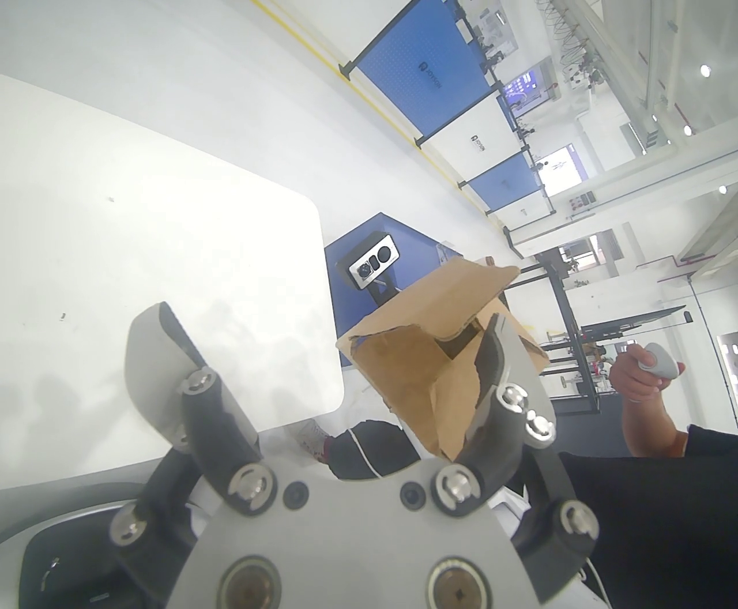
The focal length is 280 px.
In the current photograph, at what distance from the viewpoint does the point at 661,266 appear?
512.9 cm

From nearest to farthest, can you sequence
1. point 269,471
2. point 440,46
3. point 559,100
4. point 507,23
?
point 269,471 < point 440,46 < point 507,23 < point 559,100

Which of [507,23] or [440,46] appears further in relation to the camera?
[507,23]

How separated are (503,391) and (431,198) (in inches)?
154.60

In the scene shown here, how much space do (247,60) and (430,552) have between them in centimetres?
260.8

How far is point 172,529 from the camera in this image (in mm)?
64

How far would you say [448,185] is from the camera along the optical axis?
4365mm

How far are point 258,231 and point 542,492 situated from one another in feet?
2.237

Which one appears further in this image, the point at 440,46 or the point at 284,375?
the point at 440,46

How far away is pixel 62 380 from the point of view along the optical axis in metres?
0.338

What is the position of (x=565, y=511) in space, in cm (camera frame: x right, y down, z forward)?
(5.3, 5.3, 6.6)

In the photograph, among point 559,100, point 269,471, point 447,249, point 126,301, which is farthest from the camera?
point 559,100

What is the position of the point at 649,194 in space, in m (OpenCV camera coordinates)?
(4.965, -1.889, 4.314)

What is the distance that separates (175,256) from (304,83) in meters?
2.490

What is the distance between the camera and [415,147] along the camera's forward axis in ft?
12.318

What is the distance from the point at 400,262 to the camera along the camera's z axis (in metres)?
0.808

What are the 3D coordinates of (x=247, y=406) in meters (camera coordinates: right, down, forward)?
(-0.208, 0.190, 0.511)

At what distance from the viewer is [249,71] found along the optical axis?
1.798 meters

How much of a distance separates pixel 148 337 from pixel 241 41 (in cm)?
266.7

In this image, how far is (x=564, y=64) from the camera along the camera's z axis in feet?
15.587

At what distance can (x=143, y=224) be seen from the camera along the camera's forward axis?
1.539ft

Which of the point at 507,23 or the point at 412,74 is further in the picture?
the point at 507,23

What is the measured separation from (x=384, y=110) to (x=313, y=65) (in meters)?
1.178
